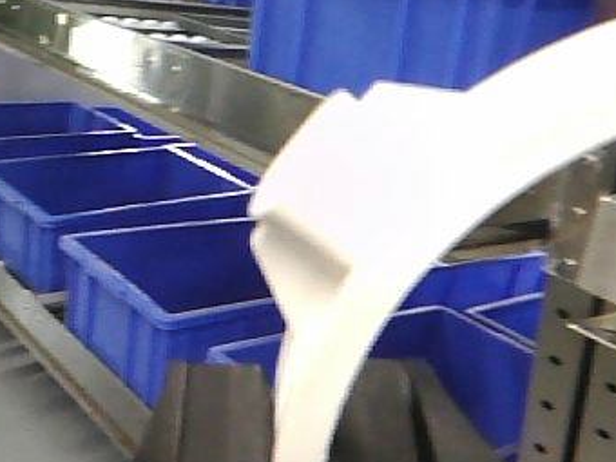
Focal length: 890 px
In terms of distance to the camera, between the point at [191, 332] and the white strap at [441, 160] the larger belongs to the point at [191, 332].
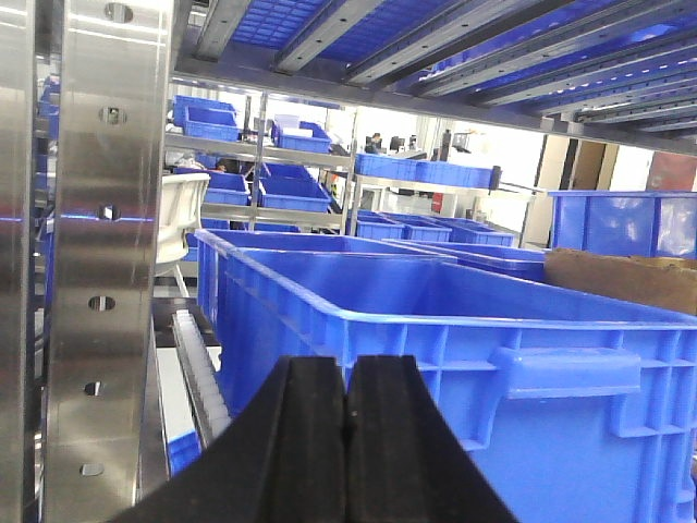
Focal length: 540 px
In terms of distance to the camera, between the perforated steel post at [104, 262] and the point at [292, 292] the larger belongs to the point at [292, 292].
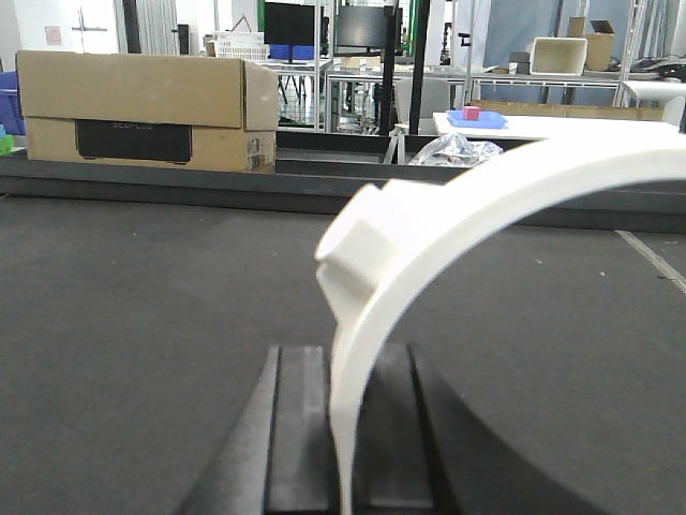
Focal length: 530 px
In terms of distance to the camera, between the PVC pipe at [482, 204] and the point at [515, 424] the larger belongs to the point at [515, 424].
